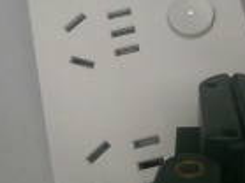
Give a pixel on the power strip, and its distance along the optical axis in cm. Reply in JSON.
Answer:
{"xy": [115, 48], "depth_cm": 11.9}

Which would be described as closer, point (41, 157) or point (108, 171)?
point (108, 171)

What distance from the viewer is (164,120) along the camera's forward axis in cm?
11.1

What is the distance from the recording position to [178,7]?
0.384ft

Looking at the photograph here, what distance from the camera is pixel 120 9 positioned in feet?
0.40

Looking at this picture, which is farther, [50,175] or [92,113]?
[50,175]

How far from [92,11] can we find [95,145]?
0.138 feet

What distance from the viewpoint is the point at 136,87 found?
0.12 metres

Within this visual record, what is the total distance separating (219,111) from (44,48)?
0.216 ft

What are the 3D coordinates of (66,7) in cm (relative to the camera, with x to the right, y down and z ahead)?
(-1.7, -2.7, 12.5)

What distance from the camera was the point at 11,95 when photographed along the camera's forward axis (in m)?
0.15

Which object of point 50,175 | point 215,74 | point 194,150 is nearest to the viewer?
point 194,150

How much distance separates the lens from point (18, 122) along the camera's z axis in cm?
15.2

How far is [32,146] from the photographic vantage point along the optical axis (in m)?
0.15

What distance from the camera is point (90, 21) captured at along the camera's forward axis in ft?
0.40

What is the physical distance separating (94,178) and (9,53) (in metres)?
0.07

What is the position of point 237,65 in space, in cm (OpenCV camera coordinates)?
(3.4, -0.8, 11.0)
